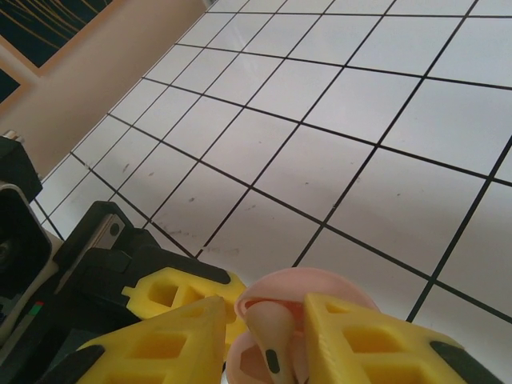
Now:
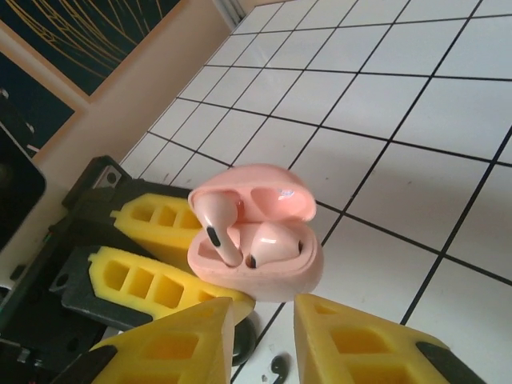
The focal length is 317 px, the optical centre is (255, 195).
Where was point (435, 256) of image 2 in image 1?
[425, 282]
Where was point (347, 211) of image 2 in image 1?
[328, 223]
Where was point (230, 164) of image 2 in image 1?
[199, 158]
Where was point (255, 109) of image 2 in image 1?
[229, 97]
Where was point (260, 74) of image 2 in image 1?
[236, 59]
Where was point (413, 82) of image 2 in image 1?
[404, 82]
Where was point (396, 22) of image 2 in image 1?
[387, 13]
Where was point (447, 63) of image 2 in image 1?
[442, 64]
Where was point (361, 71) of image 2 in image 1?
[347, 65]
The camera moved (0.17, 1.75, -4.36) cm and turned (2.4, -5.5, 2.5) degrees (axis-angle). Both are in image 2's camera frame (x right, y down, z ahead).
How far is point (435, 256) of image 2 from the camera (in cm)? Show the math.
Match in image 1: (425, 282)
Lens distortion: small
With the camera's turn undone = (425, 282) rotated by (-2.4, 5.5, -2.5) degrees = (473, 293)
Parallax in x = 473 − 435 = 38 px
Pixels from centre = 473 − 255 = 218 px
Depth = (focal length × move right − pixels from centre × move ahead) / parallax = (317 × 0.17 − 218 × (-4.36)) / 38 = (53.89 − (-950.48)) / 38 = 1004.37 / 38 = 26.4 cm
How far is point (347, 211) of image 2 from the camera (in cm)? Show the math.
Match in image 1: (328, 223)
Lens distortion: small
With the camera's turn undone = (328, 223) rotated by (-2.4, 5.5, -2.5) degrees = (363, 233)
Parallax in y = 233 − 211 = 22 px
Pixels from centre = 233 − 195 = 38 px
Depth = (focal length × move down − pixels from centre × move ahead) / parallax = (317 × 1.75 − 38 × (-4.36)) / 22 = (554.75 − (-165.68)) / 22 = 720.43 / 22 = 32.7 cm
